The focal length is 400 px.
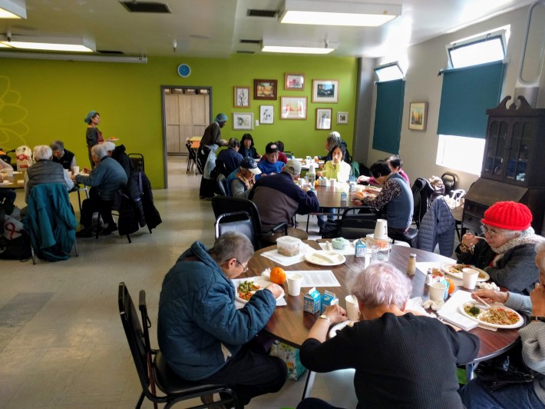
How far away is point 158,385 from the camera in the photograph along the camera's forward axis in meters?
1.74

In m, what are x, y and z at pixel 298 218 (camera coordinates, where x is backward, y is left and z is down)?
(-6.30, -0.41, 0.23)

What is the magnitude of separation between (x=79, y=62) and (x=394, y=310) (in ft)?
27.7

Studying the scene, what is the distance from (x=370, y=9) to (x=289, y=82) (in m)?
4.56

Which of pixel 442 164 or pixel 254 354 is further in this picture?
pixel 442 164

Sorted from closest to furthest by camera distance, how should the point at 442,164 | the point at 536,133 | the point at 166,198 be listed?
1. the point at 536,133
2. the point at 442,164
3. the point at 166,198

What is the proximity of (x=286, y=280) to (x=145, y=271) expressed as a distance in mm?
2492

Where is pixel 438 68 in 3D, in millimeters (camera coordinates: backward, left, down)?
(-6133, -2565, -2091)

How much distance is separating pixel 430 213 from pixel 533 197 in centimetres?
122

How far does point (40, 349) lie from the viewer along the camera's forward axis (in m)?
2.77

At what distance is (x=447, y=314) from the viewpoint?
181 cm

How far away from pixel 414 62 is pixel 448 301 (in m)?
5.93

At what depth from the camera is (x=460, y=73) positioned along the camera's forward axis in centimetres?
542

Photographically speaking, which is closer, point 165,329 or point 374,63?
point 165,329

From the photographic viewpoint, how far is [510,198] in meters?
3.87

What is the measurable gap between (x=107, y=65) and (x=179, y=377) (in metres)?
7.73

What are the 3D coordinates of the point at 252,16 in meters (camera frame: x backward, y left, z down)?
(-5.09, 0.25, -2.41)

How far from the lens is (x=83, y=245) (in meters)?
4.96

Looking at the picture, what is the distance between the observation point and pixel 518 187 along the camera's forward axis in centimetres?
390

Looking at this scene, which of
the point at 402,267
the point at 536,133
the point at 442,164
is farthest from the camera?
the point at 442,164

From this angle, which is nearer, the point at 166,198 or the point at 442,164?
the point at 442,164

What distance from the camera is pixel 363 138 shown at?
8945mm

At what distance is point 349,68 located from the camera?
28.4 feet
